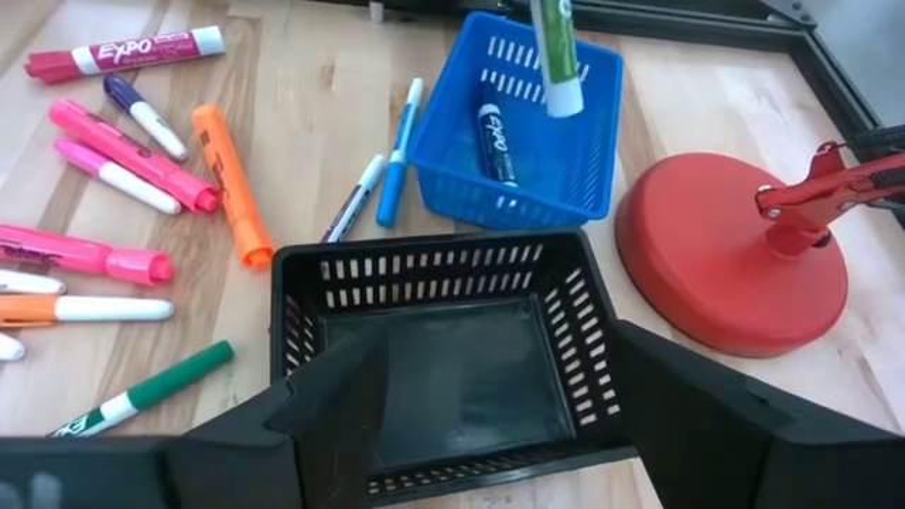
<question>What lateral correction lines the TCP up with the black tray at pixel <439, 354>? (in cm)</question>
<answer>left: 1.9 centimetres</answer>
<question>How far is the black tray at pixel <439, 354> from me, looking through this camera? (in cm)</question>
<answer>24.9 centimetres</answer>
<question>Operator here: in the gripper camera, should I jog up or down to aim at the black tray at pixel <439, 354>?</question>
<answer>down</answer>
